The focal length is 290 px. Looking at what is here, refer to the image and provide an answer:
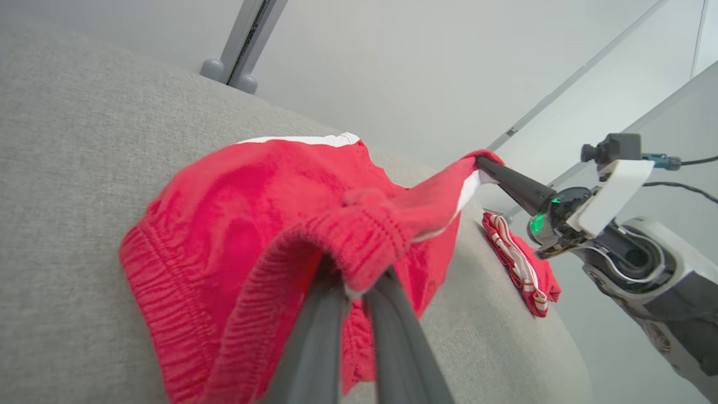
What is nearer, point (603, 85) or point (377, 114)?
point (377, 114)

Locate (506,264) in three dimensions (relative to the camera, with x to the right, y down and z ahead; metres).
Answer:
(0.234, 0.099, 0.462)

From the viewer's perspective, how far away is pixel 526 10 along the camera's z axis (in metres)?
0.686

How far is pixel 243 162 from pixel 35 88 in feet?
0.420

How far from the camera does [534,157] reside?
4.537 ft

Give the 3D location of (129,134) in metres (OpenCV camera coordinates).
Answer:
(-0.148, -0.043, 0.180)

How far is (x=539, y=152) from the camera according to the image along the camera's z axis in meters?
1.349

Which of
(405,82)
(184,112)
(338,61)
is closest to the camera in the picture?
(184,112)

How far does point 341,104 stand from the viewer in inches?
29.06

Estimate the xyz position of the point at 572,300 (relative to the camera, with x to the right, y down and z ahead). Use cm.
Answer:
(76.8, 35.6, 103.2)

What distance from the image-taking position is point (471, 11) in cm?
64.1

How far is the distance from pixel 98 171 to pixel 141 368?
10.7 cm

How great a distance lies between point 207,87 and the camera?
0.925 feet

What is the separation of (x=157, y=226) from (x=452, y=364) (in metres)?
0.234

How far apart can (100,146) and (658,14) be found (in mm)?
1458

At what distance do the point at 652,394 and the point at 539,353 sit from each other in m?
0.887

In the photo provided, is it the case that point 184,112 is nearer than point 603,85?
Yes

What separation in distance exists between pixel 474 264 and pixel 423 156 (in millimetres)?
716

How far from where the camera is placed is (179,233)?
14.7 centimetres

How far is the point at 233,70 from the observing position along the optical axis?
58.4 cm

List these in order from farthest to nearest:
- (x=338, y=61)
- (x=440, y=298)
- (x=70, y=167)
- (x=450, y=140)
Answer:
(x=450, y=140) > (x=338, y=61) > (x=440, y=298) > (x=70, y=167)

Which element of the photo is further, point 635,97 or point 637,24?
point 635,97

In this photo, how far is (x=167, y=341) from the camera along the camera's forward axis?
12.0 centimetres
